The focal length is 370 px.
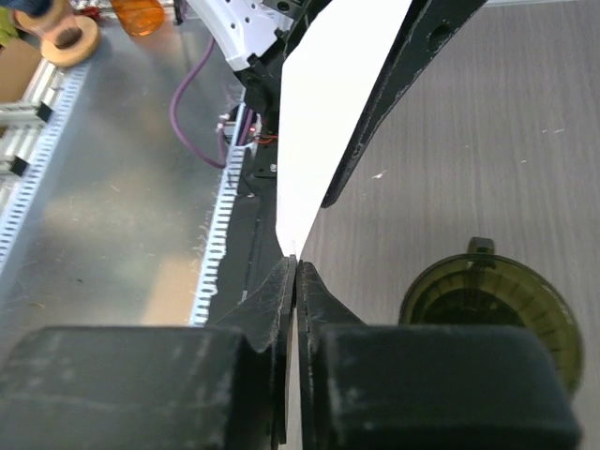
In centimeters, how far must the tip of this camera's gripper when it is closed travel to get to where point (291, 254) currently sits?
0.7

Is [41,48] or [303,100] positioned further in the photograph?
[41,48]

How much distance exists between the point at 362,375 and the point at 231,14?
0.449m

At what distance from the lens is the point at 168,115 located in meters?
0.626

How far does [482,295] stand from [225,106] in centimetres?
49.8

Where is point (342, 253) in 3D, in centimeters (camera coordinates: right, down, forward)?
(5.3, 3.7, 47.6)

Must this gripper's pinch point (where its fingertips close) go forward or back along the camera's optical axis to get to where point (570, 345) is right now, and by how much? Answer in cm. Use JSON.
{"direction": "forward", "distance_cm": 6.6}

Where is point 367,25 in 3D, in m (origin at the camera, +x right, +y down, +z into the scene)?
(0.024, -0.071, 0.130)

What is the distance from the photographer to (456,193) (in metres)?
0.477

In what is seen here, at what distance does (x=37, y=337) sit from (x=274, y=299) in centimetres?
6.8

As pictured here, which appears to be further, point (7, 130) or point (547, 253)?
point (7, 130)

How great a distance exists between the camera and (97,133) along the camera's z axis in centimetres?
64.2

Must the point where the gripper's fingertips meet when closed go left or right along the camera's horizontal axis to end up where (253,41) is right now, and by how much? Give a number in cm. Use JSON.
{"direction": "left", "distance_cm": 5.2}

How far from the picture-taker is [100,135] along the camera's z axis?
25.15 inches

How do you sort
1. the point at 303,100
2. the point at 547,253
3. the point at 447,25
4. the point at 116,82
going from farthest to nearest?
the point at 116,82
the point at 547,253
the point at 303,100
the point at 447,25

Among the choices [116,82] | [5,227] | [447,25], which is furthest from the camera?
[116,82]

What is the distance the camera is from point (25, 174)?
63.6 centimetres

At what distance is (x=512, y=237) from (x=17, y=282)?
701 millimetres

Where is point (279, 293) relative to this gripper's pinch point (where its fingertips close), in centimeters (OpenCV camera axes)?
(-0.3, 0.2, -4.6)

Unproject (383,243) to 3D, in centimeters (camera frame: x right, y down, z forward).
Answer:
(10.5, 2.4, 47.0)

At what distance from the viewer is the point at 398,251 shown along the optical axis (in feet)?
1.518

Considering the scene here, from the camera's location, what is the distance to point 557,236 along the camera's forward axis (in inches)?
17.05

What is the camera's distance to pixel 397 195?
49.2cm

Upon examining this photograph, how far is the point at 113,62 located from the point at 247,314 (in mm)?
788

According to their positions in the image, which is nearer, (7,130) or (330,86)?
(330,86)

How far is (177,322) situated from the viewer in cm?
48.1
